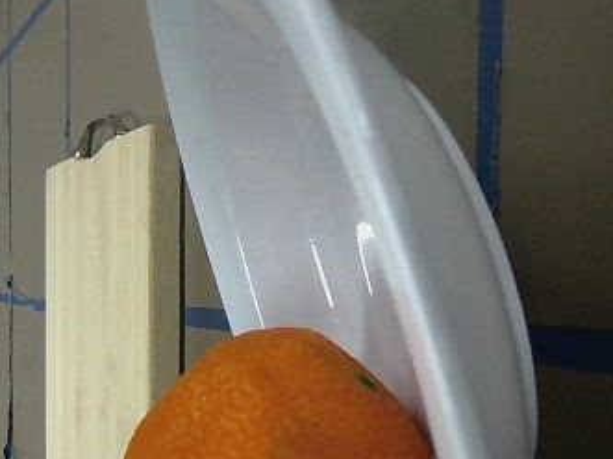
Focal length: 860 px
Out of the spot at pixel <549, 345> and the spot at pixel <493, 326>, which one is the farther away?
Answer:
spot at pixel <549, 345>
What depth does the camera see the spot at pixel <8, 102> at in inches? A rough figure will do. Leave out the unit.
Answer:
34
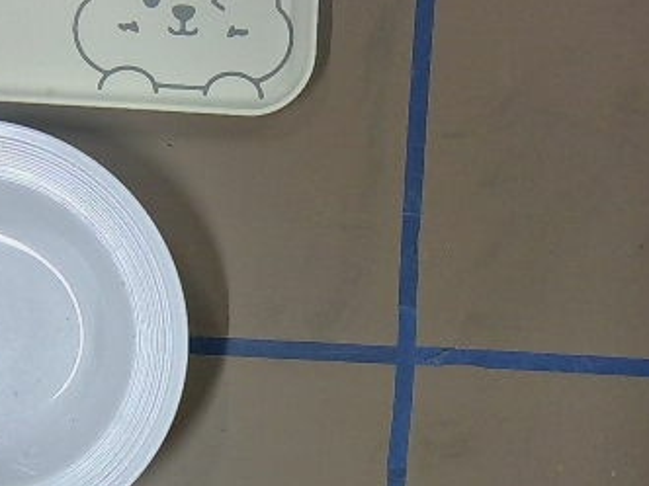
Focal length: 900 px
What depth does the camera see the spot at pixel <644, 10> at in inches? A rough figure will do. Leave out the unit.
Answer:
19
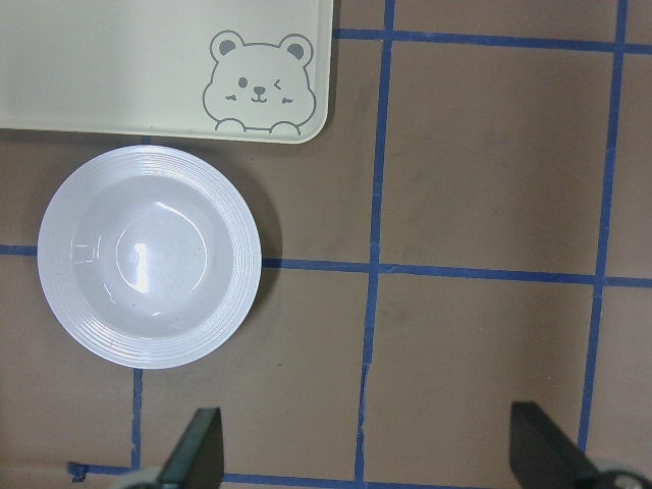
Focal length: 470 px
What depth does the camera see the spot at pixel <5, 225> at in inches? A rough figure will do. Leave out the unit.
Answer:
19
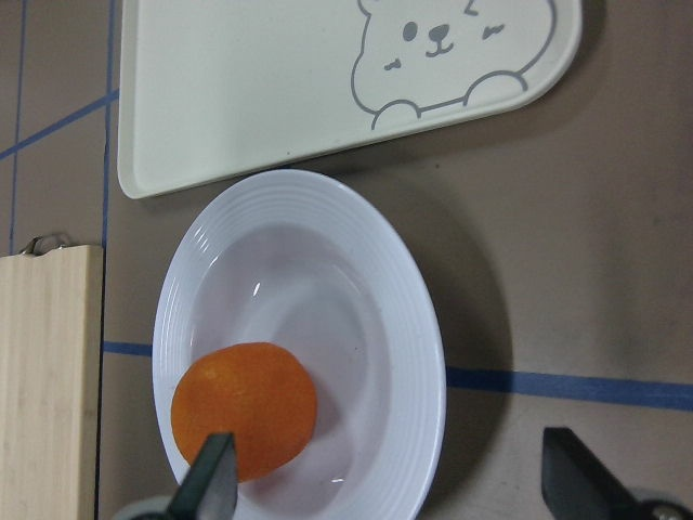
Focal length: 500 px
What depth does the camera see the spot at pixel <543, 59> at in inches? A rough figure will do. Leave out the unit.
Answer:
9
